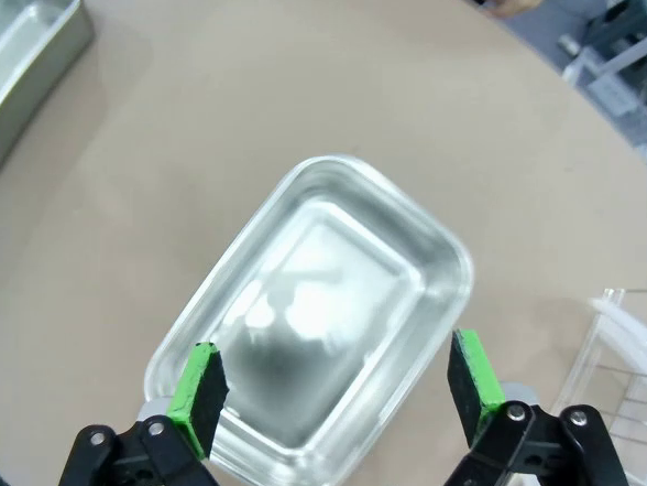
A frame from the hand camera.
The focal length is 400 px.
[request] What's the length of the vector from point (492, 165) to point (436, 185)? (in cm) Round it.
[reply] 6
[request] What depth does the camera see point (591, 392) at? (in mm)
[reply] 288
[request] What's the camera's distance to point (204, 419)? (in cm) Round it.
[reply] 11
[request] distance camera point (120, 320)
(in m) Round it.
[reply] 0.25
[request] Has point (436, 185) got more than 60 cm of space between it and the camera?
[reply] Nope
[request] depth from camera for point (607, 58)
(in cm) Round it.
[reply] 139
